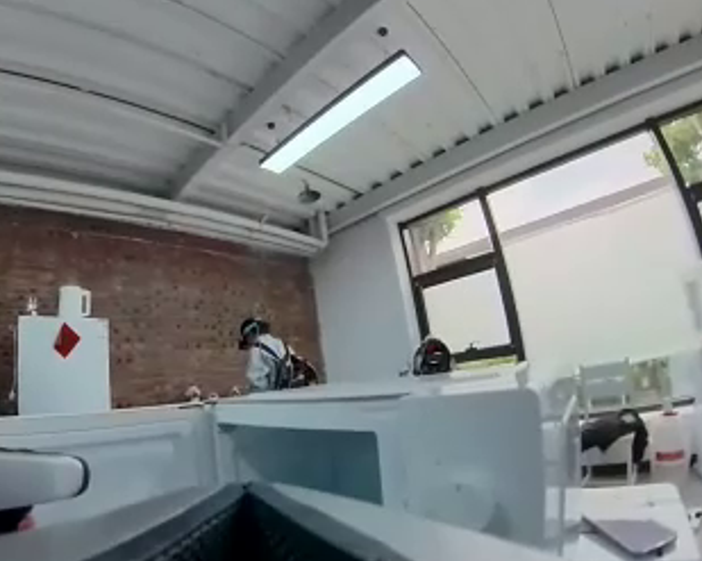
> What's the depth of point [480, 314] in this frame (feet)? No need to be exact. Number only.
10
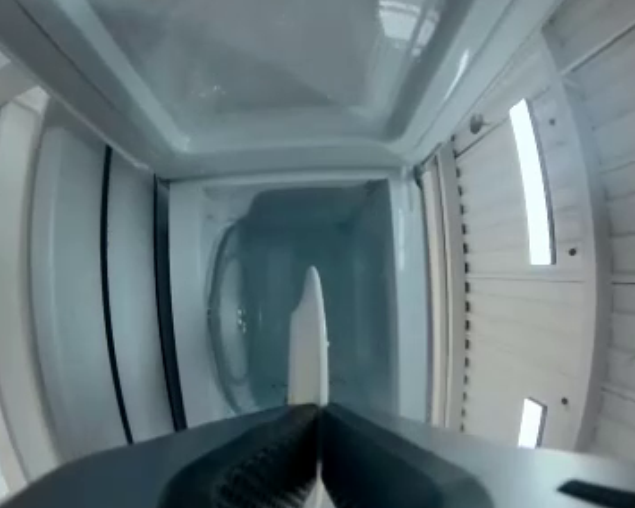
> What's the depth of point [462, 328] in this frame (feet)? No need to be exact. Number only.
9
